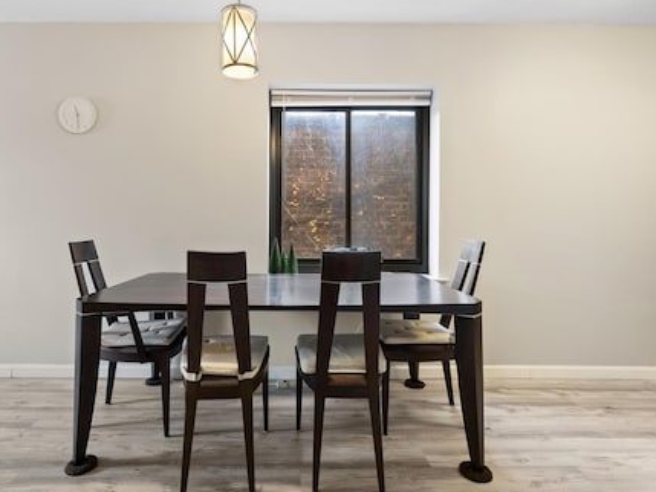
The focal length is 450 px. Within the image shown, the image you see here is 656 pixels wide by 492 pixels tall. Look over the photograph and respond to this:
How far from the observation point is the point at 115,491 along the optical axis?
1.85 metres

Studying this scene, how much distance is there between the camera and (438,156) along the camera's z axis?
3294 millimetres

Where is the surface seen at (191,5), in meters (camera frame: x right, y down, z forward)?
(-0.89, -1.58, 2.78)

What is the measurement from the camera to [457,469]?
7.00 feet

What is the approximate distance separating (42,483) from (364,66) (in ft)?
9.95

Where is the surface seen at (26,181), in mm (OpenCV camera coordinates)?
(-2144, -463, 2987)

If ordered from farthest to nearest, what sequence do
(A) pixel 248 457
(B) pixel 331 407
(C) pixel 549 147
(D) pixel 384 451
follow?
(C) pixel 549 147 > (B) pixel 331 407 > (D) pixel 384 451 > (A) pixel 248 457

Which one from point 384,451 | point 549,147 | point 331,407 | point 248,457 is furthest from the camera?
point 549,147

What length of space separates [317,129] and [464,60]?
1.15 m

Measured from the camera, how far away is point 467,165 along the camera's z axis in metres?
3.28

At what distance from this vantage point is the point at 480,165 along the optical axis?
3286 mm

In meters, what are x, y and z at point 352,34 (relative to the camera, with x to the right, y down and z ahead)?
(0.17, -1.52, 3.15)

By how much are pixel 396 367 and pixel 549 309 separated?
1152 millimetres

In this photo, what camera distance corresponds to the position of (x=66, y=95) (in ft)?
9.80

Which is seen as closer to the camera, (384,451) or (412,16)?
(384,451)

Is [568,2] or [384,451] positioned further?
[568,2]

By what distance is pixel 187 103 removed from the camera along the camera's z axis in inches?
120

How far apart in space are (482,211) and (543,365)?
117 centimetres

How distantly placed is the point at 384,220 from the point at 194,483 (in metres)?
2.24

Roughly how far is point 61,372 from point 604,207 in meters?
3.99

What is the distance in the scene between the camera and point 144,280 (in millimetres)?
2524

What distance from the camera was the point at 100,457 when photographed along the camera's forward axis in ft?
6.82

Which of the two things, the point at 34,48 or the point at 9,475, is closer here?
the point at 9,475
